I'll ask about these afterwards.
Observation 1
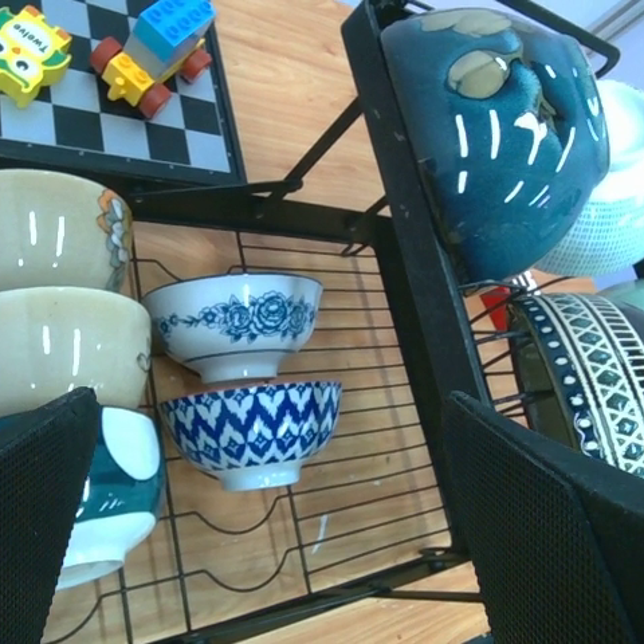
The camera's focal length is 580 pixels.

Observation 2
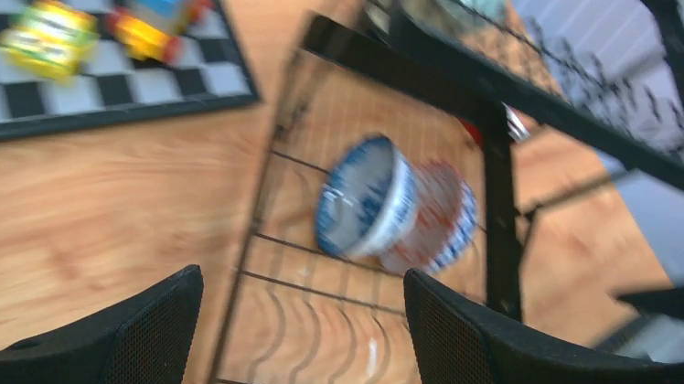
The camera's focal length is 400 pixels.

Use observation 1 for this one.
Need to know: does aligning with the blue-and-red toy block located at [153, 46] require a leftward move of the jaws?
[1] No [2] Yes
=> 2
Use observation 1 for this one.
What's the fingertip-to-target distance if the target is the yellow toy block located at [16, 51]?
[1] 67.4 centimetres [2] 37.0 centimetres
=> 2
